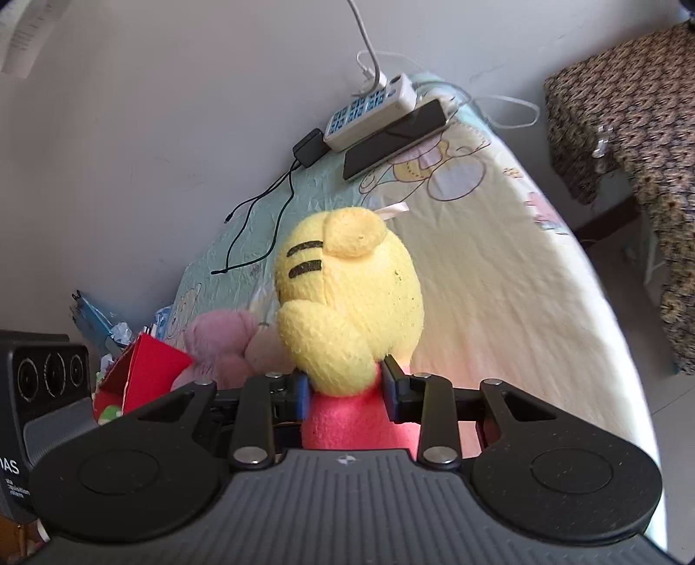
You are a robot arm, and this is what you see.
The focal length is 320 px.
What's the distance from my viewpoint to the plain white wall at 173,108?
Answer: 503 mm
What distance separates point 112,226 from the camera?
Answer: 689 mm
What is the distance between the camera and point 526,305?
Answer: 200 mm
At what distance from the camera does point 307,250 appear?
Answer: 127 mm
